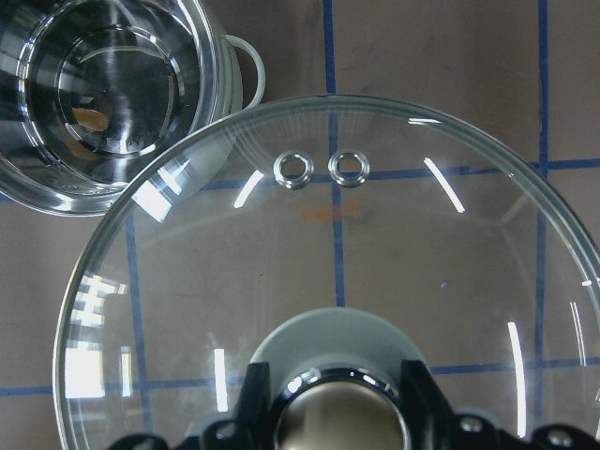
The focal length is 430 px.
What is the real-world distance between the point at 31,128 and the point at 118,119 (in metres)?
0.080

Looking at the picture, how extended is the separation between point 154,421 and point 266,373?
120 millimetres

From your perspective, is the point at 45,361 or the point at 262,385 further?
the point at 45,361

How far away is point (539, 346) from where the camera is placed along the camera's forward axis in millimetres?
457

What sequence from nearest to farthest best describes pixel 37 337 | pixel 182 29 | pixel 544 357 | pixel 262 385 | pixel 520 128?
pixel 262 385, pixel 182 29, pixel 544 357, pixel 520 128, pixel 37 337

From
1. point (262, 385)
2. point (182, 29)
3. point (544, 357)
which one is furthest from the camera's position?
point (544, 357)

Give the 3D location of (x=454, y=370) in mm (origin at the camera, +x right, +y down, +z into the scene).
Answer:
(167, 167, 486)

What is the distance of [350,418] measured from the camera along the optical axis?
132 millimetres

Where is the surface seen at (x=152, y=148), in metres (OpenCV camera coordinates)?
(-0.159, -0.076, 0.450)

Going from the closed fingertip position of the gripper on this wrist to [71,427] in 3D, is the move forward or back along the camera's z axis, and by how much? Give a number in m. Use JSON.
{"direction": "forward", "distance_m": 0.047}

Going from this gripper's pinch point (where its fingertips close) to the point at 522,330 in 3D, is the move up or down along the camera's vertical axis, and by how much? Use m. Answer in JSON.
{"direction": "down", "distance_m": 0.058}

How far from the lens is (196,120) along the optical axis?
36.5 cm

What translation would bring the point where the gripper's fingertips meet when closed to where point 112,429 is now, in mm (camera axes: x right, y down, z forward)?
(-107, 43, 55)

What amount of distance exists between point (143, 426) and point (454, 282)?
378mm

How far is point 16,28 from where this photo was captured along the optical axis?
40.4cm

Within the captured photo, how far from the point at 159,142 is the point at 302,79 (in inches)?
6.61

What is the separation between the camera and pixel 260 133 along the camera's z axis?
23.1 centimetres

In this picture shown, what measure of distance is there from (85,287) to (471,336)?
16.68 inches

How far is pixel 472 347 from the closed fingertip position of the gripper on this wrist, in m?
0.396

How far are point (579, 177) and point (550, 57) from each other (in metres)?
0.138

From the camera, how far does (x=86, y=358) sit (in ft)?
0.727

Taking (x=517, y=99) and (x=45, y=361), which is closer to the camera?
(x=517, y=99)

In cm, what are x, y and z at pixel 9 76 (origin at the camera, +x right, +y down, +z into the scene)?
(-28.4, -14.0, 41.3)

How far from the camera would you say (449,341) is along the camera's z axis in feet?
1.635

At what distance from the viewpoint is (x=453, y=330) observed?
49.9 centimetres

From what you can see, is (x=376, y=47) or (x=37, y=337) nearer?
(x=376, y=47)

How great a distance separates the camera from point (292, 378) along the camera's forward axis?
0.469ft
